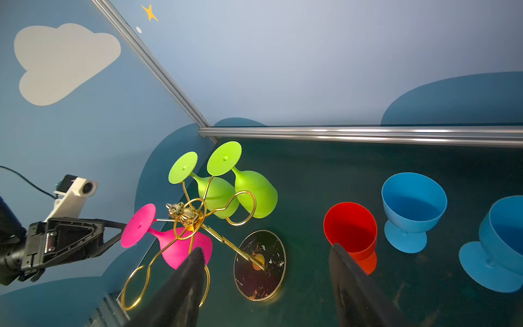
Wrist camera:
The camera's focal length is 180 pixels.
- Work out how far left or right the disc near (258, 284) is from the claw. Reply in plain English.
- The left/right displacement of the disc near (258, 284) relative to the tool tip is 0.8 cm to the left.
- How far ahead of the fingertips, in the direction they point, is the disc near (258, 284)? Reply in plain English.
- The gripper's remaining advance to be level with the disc near (258, 284) is 20.6 cm.
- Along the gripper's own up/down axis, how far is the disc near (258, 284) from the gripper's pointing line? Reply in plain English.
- Measured in the wrist cam image, the disc near (258, 284)'s vertical distance from the end effector's aim line is 39.9 cm down.
